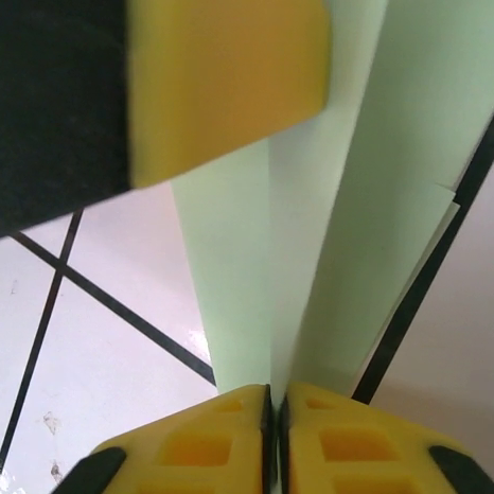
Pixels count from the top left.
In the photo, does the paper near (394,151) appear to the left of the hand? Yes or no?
No
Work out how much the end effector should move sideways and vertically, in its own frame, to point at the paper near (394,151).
Right 25 millimetres and up 52 millimetres
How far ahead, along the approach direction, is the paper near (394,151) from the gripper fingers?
About 21 millimetres
